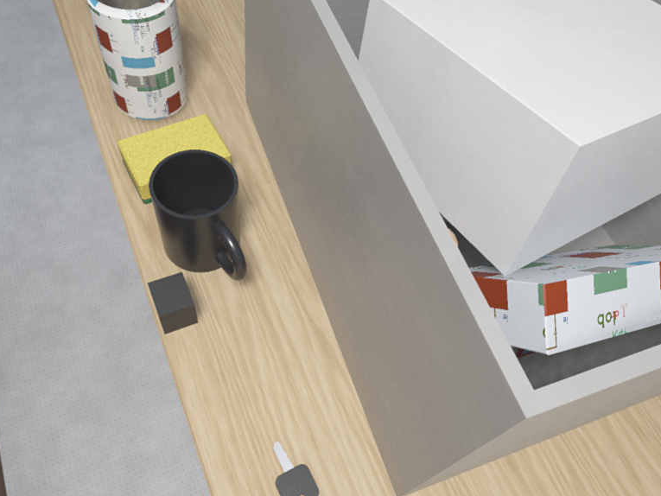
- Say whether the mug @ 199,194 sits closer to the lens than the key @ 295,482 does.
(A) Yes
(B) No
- (B)
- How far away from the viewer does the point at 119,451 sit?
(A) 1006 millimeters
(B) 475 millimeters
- (A)
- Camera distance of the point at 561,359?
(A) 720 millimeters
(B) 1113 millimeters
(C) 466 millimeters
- (C)
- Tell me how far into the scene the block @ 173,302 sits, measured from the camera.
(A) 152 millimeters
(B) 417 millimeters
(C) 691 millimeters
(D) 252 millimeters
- (B)
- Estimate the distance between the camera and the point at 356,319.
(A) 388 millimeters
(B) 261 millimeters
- (A)
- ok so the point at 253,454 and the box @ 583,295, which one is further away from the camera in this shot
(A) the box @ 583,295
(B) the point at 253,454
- (B)
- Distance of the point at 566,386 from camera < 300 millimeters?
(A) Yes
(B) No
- (A)
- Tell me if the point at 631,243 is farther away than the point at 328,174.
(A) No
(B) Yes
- (B)
